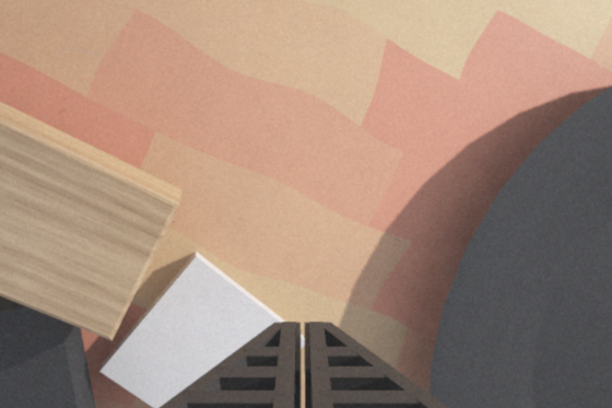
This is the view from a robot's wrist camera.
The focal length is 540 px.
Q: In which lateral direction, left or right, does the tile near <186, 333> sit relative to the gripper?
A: Left
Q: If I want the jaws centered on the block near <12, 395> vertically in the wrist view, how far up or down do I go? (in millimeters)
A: 39 millimeters down
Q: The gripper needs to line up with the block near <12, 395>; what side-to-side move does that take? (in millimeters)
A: 82 millimeters to the left
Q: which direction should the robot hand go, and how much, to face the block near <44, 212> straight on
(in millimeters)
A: 61 millimeters to the left, then 18 millimeters up
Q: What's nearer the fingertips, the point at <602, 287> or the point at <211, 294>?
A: The point at <211, 294>
